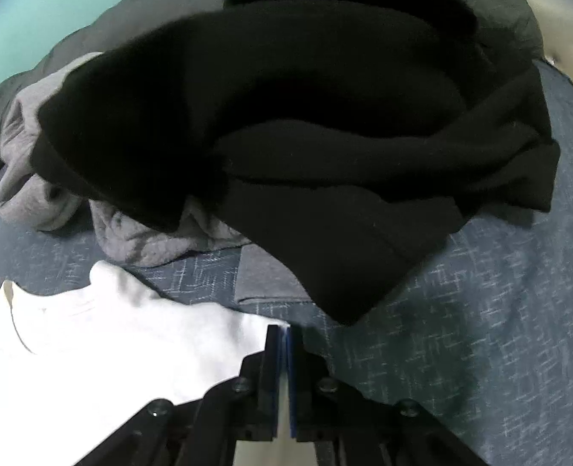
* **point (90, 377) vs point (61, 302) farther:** point (61, 302)
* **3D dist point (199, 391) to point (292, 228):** 0.092 m
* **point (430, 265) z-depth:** 0.138 m
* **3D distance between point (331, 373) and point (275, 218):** 0.080 m
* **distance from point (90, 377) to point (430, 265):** 0.225 m
